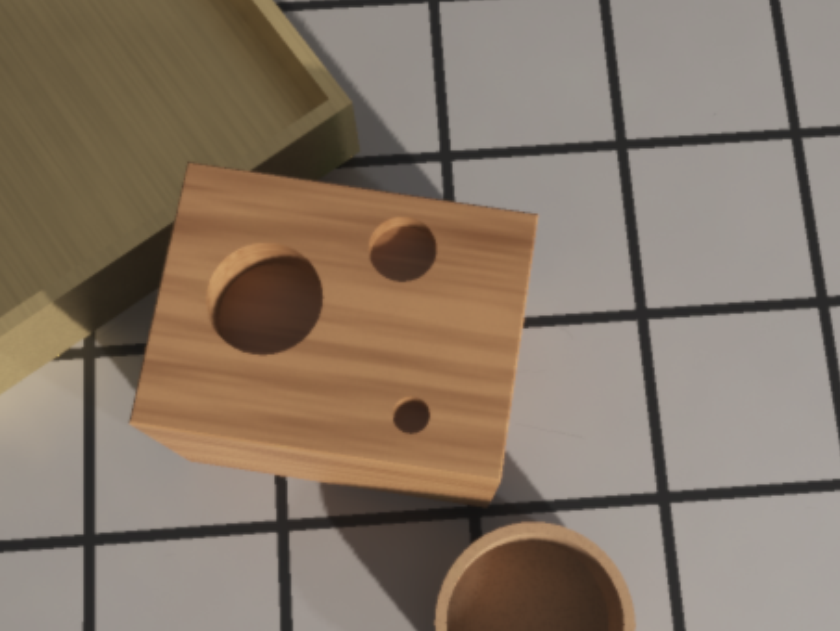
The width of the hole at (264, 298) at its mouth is 27 millimetres.
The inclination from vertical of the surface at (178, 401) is 90 degrees.
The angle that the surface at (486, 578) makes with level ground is 0 degrees.
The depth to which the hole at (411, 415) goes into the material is 7 millimetres.
